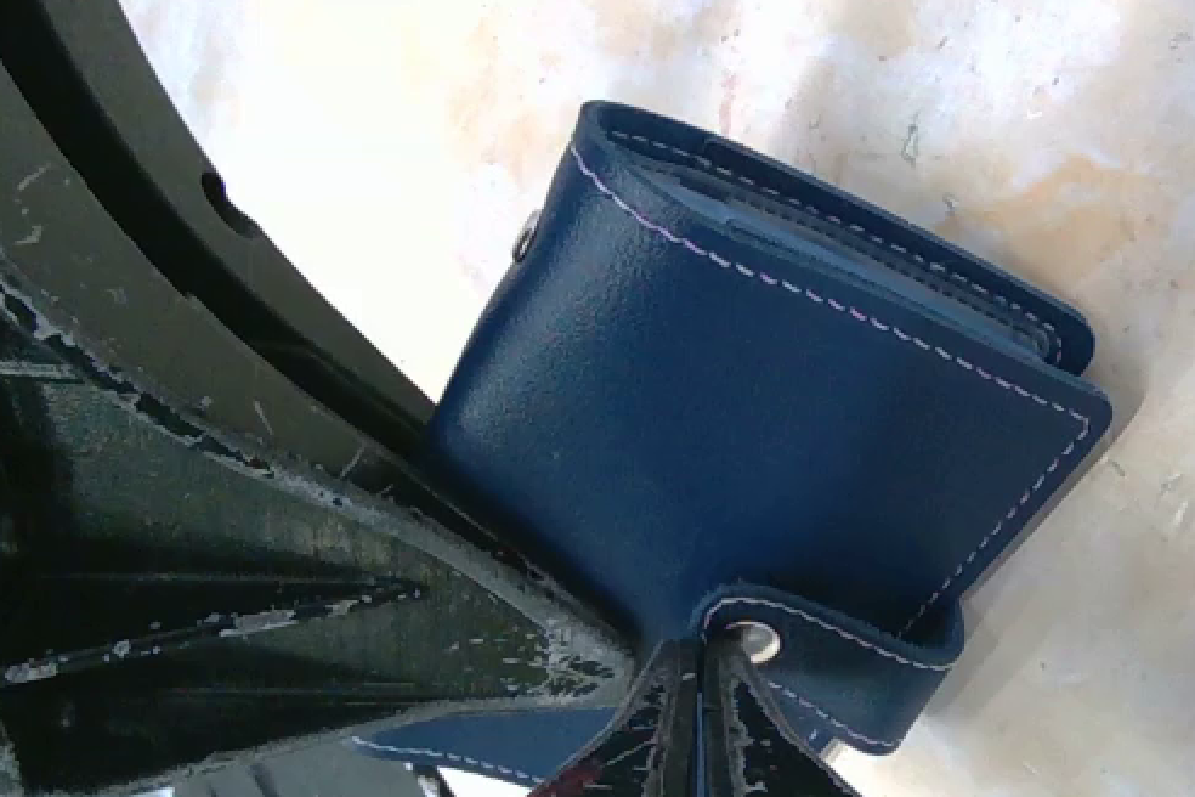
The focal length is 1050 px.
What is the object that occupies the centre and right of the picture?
It is a dark blue wallet-like case with pale stitching and a strap.
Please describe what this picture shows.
The picture shows a dark blue, stitched, wallet-like case on a pale mottled surface, with worn dark gripper parts at the left and bottom of the view.
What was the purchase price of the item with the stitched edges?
The photo cannot tell.
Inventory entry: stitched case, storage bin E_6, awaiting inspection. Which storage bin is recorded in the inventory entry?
Storage bin E_6.
Grasp planning: width of the card holder at (771, 392)?
72 mm
What distance is the card holder at (771, 392) from the camera at?
124 mm
